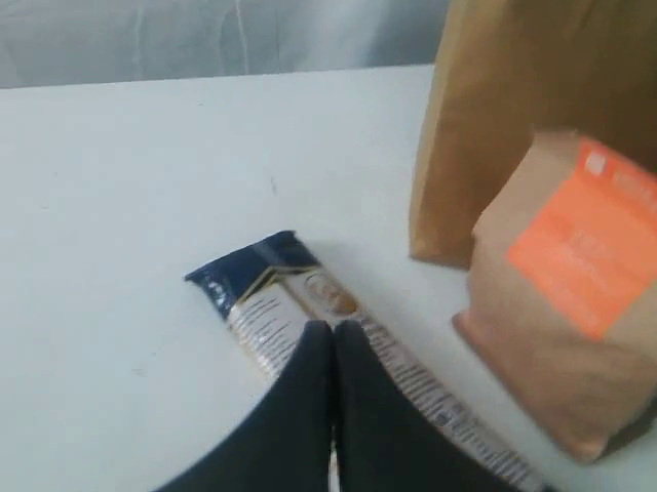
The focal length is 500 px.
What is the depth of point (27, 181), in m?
0.491
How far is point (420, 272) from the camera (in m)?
0.423
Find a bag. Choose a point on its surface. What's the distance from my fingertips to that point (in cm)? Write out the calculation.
Where the fingertips would meet: at (334, 357), depth ≈ 12.0 cm
Bag: at (559, 318), depth ≈ 27.0 cm
Forward = object depth - fingertip depth = 27.0 - 12.0 = 15.0 cm
Right of the fingertips ≈ 12.1 cm
Down from the fingertips ≈ 1.9 cm
Total distance = sqrt(forward^2 + right^2 + down^2) = sqrt(15.0^2 + 12.1^2 + 1.9^2) = 19.4 cm
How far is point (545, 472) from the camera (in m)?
0.300
